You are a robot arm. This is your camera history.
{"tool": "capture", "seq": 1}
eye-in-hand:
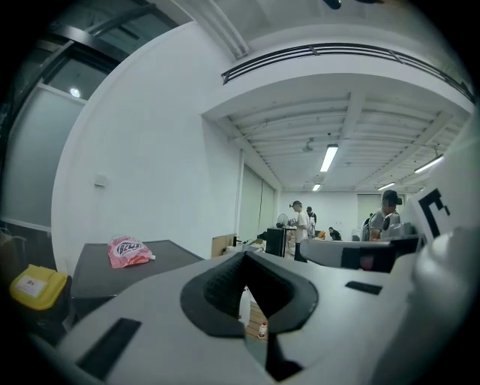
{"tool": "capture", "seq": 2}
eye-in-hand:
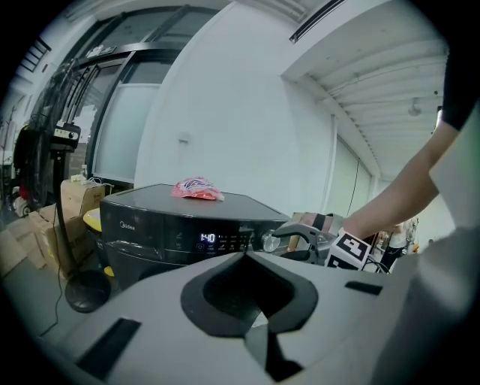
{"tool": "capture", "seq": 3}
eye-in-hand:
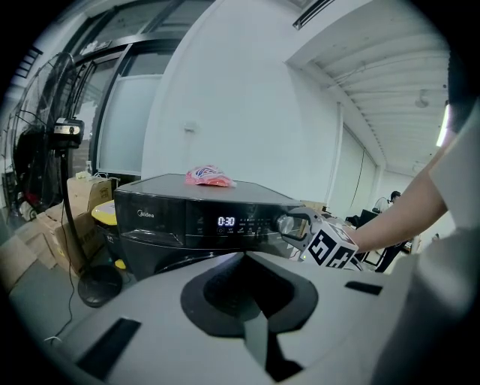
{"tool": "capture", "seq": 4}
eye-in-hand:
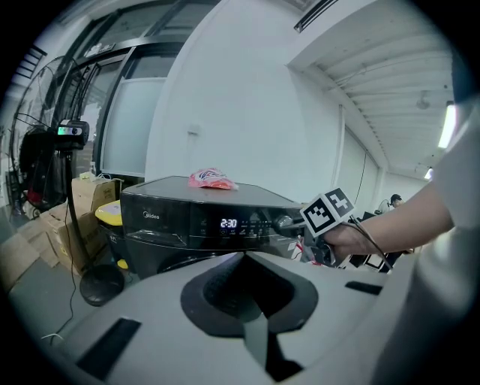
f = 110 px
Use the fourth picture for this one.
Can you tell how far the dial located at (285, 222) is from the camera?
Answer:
0.33 m
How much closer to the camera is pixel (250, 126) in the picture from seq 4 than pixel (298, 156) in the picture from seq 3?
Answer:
0.22 m
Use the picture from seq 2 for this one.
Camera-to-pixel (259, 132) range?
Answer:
1.02 m
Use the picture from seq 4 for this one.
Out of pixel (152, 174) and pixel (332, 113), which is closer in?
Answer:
Pixel (152, 174)
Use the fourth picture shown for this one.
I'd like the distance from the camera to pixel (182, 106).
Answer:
0.76 m
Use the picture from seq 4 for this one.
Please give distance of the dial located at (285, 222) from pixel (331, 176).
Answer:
1.63 m
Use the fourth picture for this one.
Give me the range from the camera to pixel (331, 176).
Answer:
1.40 m
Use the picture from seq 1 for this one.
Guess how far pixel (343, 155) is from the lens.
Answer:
2.08 m
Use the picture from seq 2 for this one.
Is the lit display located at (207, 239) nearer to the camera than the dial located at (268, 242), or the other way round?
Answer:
The lit display
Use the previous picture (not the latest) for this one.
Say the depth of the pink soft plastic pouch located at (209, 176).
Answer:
0.46 m
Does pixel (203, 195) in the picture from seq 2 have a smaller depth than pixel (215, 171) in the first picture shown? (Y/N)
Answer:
Y
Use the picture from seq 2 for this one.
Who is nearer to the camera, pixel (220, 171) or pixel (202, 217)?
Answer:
Pixel (202, 217)
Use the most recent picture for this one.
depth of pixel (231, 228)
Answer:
0.28 m
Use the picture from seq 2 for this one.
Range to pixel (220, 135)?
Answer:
0.92 m
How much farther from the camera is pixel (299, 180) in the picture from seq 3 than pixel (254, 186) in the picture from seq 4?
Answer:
0.51 m
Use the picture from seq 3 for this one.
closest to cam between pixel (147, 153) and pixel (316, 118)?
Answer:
Pixel (147, 153)
